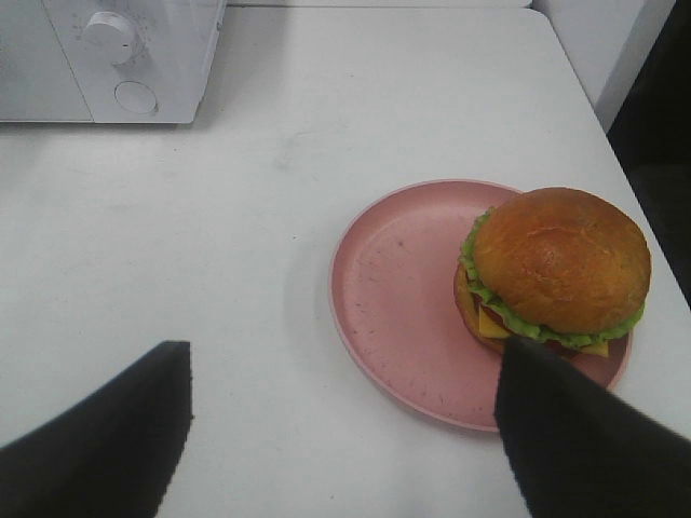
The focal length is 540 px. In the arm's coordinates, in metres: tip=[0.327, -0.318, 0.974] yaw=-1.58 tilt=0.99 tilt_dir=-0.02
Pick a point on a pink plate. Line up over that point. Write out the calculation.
Pink plate: at (402, 328)
Where the gripper would land: below the picture
Gap right in the picture ≈ 0.052 m
Gap up in the picture ≈ 0.128 m
Picture right, in the arm's axes = (cos(yaw), sin(yaw)) = (cos(-1.58), sin(-1.58)) = (-0.009, -1.000)
Picture up, in the arm's axes = (-sin(yaw), cos(yaw)) = (1.000, -0.009)
Move = gap right × picture right + gap up × picture up = 0.052 × (-0.009, -1.000) + 0.128 × (1.000, -0.009) = (0.128, -0.053) m
Target = tip + move = (0.327, -0.318) + (0.128, -0.053) = (0.455, -0.371) m
Length of the move = √(0.128² + (-0.053)²) = 0.139 m
Lined up before the move (within 0.02 m)? 0.139 ≥ 0.02, so no
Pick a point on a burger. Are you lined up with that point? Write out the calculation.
Burger: at (553, 270)
Where the gripper would land: below the picture
Gap right in the picture ≈ 0.125 m
Gap up in the picture ≈ 0.119 m
Picture right, in the arm's axes = (cos(yaw), sin(yaw)) = (cos(-1.58), sin(-1.58)) = (-0.009, -1.000)
Picture up, in the arm's axes = (-sin(yaw), cos(yaw)) = (1.000, -0.009)
Move = gap right × picture right + gap up × picture up = 0.125 × (-0.009, -1.000) + 0.119 × (1.000, -0.009) = (0.118, -0.126) m
Target = tip + move = (0.327, -0.318) + (0.118, -0.126) = (0.445, -0.444) m
Length of the move = √(0.118² + (-0.126)²) = 0.173 m
Lined up (within 0.02 m)? 0.173 ≥ 0.02, so no
